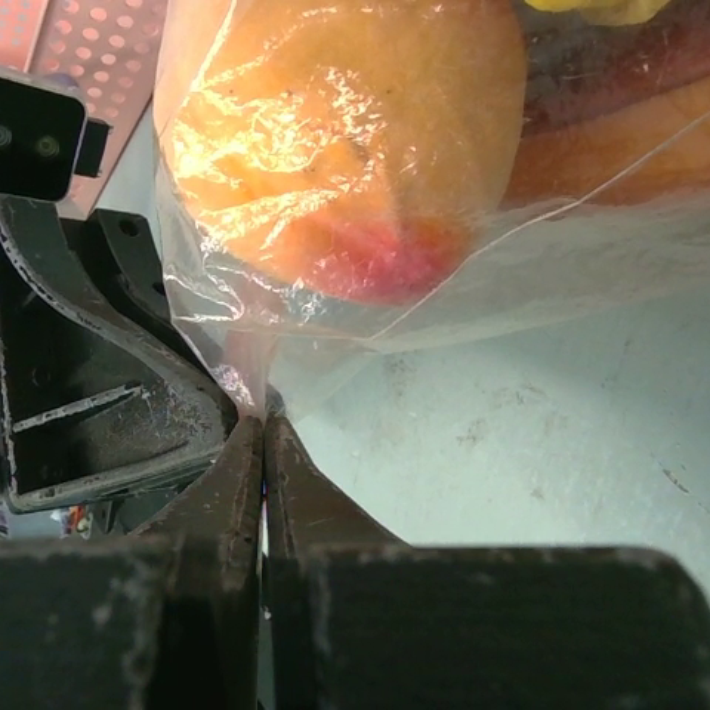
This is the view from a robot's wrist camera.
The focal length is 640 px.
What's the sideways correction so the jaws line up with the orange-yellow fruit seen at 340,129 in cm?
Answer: My estimate is 1.5 cm right.
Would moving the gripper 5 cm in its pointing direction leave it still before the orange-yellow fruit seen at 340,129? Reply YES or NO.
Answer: NO
